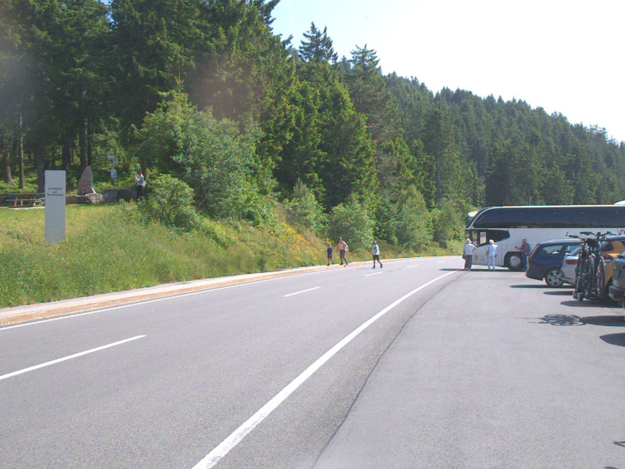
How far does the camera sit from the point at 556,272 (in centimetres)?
2236

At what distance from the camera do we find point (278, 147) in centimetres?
5713

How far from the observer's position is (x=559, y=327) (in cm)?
1150

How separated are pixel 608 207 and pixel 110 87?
3413cm

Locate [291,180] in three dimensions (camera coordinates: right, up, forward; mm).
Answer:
(-1941, 4776, 63916)

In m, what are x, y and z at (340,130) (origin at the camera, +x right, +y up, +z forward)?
(2.74, 9.65, 67.33)

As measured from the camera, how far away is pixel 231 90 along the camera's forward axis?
1873 inches

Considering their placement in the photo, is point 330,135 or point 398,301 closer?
point 398,301

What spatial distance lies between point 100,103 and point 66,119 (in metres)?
2.90

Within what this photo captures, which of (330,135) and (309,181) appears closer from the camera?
(309,181)

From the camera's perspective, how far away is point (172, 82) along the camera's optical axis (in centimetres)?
4468

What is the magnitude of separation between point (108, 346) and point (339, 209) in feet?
161

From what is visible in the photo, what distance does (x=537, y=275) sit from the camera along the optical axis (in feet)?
74.4

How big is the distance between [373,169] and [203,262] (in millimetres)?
41568

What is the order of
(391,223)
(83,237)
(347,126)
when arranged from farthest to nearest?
(391,223), (347,126), (83,237)

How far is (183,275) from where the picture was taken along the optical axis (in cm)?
2777

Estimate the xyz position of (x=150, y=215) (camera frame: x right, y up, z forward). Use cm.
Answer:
(-752, 86, 3256)

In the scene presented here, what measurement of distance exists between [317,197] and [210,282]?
38.7m

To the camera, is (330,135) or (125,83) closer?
(125,83)

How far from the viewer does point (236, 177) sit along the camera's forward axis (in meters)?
36.6

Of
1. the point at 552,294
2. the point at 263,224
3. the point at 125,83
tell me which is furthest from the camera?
the point at 125,83

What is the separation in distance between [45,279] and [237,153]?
63.3ft

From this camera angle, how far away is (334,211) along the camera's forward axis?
5927 centimetres
